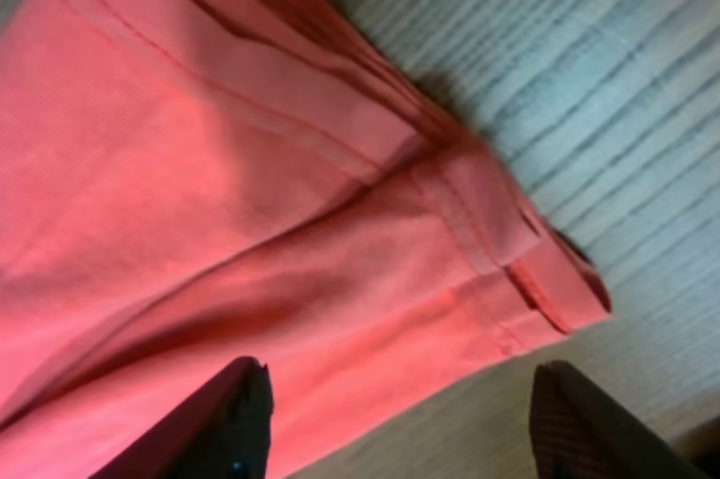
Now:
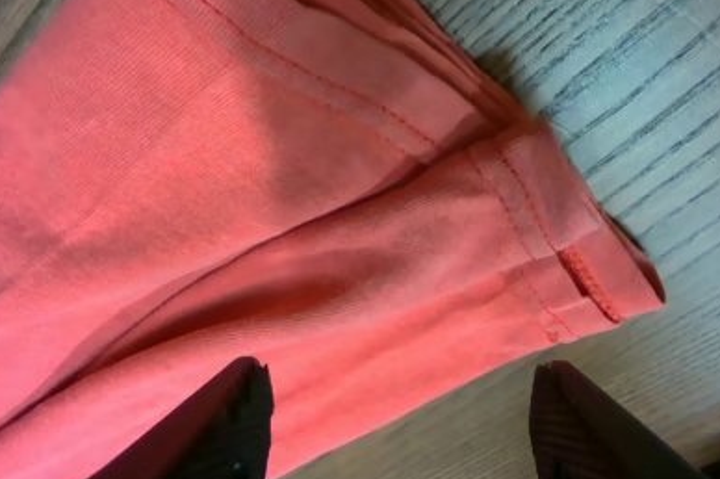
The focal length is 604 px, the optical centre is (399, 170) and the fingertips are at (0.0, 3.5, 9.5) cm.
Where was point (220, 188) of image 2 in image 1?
[164, 216]
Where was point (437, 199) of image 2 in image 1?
[379, 220]
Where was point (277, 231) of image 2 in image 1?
[225, 256]
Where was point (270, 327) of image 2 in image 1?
[222, 352]
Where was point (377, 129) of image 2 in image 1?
[319, 153]
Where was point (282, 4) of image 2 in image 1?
[217, 36]
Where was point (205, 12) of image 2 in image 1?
[140, 45]
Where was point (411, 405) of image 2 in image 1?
[374, 423]
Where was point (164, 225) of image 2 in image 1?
[109, 255]
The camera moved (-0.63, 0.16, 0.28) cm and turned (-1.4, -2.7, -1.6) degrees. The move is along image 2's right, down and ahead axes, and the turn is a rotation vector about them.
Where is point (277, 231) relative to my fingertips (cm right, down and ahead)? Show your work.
Same point in image 1: (225, 256)
Lens distortion: small
Without the rotation = (225, 256) rotated by (1.4, 2.7, 1.6) degrees = (254, 236)
Shift in x = 254 - 277 = -23 px
Pixels from centre = 254 - 399 = -145 px
Depth = (focal length · move right - pixels from centre · move ahead) / shift = (604 · (-0.63) - (-145) · 0.28) / (-23) = (-380.52 - (-40.6)) / (-23) = -339.92 / (-23) = 14.8 cm
Right of the camera = (x - centre x) · depth / focal length = (277 - 399) · 14.8 / 604 = -3.0 cm
Down from the camera = (y - centre y) · depth / focal length = (231 - 170) · 14.8 / 604 = 1.5 cm
Offset = (right, down, depth) - fingertips = (-3.0, 1.5, 14.8) - (0.0, 3.5, 9.5) = (-3.0, -2.0, 5.3) cm
If I closed now, would that point be between the fingertips? no
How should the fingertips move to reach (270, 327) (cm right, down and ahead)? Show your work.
Same point in image 1: (222, 352)
Lens distortion: small
Without the rotation = (222, 352) rotated by (1.4, 2.7, 1.6) degrees = (249, 329)
Shift in x = 249 - 270 = -21 px
Pixels from centre = 249 - 399 = -150 px
Depth = (focal length · move right - pixels from centre · move ahead) / shift = (604 · (-0.63) - (-150) · 0.28) / (-21) = (-380.52 - (-42)) / (-21) = -338.52 / (-21) = 16.1 cm
Right of the camera = (x - centre x) · depth / focal length = (270 - 399) · 16.1 / 604 = -3.4 cm
Down from the camera = (y - centre y) · depth / focal length = (327 - 170) · 16.1 / 604 = 4.2 cm
Offset = (right, down, depth) - fingertips = (-3.4, 4.2, 16.1) - (0.0, 3.5, 9.5) = (-3.4, 0.7, 6.6) cm
If I closed now, would that point be between the fingertips? no
